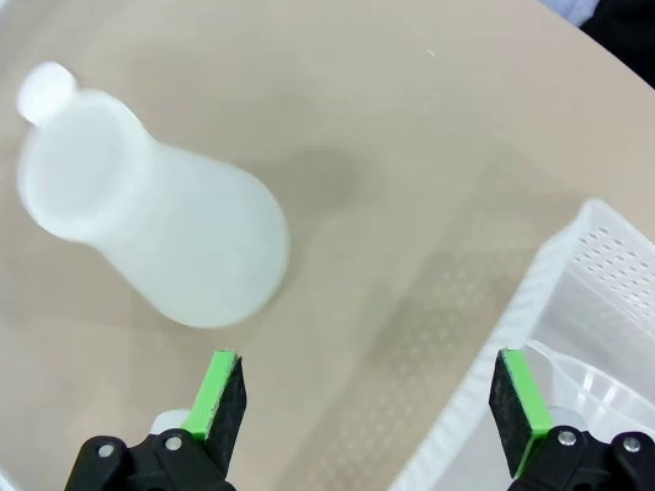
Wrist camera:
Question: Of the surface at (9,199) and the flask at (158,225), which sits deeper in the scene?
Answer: surface at (9,199)

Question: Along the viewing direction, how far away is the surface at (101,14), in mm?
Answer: 324

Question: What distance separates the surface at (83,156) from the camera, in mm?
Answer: 125

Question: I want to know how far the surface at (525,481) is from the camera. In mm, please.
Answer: 76

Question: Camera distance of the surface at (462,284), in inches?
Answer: 11.1

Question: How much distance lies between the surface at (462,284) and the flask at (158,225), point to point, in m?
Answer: 0.200

